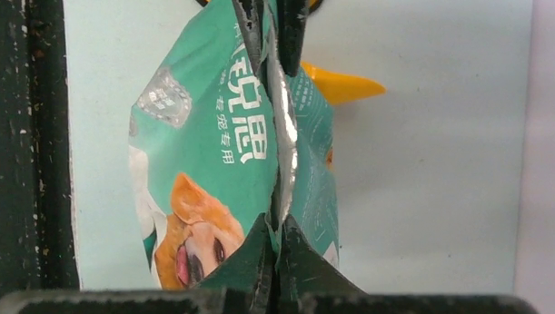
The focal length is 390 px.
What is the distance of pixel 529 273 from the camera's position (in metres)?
0.68

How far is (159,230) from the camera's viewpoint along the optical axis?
0.25 meters

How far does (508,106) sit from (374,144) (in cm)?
28.5

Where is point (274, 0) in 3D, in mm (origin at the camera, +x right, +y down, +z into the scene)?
(-1, -42, 106)

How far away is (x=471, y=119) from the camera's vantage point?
24.64 inches

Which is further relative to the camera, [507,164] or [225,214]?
[507,164]

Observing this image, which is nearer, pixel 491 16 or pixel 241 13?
pixel 241 13

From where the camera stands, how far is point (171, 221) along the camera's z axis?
229 mm

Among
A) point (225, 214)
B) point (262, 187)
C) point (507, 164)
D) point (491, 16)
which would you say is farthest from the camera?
point (507, 164)

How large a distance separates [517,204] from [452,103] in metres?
0.24

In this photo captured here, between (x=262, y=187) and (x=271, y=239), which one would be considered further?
(x=262, y=187)

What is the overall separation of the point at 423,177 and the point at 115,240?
439 millimetres

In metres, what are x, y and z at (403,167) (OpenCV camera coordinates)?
(0.186, 0.016, 0.575)

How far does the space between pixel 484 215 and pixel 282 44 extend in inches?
25.89

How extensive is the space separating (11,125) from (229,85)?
1.034 feet

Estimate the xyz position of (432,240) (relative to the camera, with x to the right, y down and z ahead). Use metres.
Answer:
(0.245, 0.133, 0.610)

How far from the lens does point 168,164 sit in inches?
8.78

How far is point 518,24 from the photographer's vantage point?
0.66 metres

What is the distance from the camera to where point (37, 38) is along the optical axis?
0.39m

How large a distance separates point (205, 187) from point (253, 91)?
0.193 feet

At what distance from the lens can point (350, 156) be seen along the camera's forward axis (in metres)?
0.54

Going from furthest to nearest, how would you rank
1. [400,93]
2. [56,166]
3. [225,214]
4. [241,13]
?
[400,93], [56,166], [225,214], [241,13]

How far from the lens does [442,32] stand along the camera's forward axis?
589 mm
